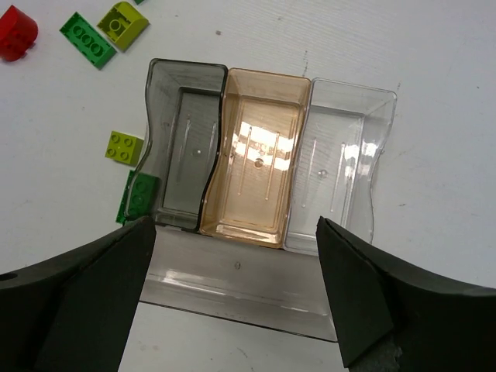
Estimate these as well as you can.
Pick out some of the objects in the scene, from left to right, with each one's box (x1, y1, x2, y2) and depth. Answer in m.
red toy block: [0, 5, 38, 61]; 0.354 m
green toy brick: [60, 12, 116, 69]; 0.363 m
lime green toy brick: [98, 2, 150, 51]; 0.353 m
lime green toy brick: [105, 131, 143, 166]; 0.343 m
lime green toy brick: [127, 173, 159, 219]; 0.324 m
clear plastic tray: [130, 59, 227, 230]; 0.356 m
gray transparent plastic tray: [138, 65, 396, 342]; 0.339 m
clear plastic tray: [140, 226, 336, 341]; 0.342 m
orange transparent plastic tray: [200, 69, 311, 248]; 0.348 m
clear plastic tray: [284, 78, 396, 255]; 0.339 m

